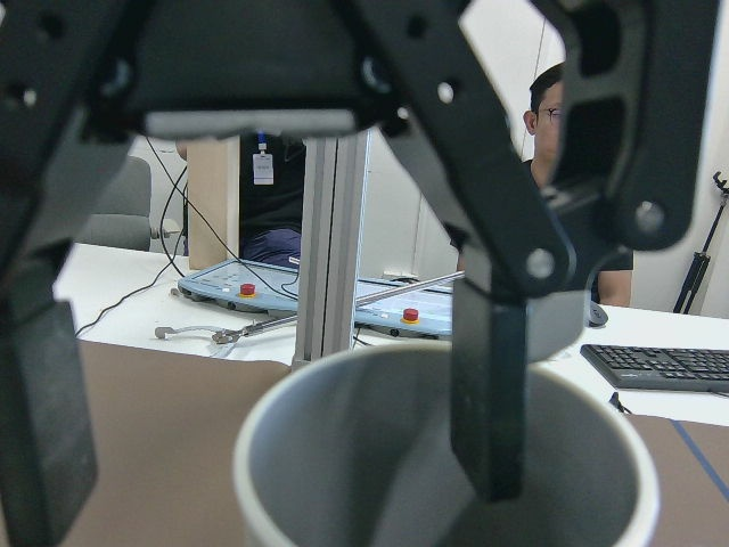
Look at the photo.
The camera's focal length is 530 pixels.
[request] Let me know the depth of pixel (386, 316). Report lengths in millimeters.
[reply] 1004mm.
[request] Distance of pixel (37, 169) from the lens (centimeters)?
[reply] 7.7cm.
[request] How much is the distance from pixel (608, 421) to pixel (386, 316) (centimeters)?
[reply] 89.1cm.
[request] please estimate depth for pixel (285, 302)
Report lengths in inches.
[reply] 40.1in.
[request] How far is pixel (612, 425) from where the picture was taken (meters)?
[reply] 0.114m.
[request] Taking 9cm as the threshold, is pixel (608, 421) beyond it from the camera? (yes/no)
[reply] Yes.
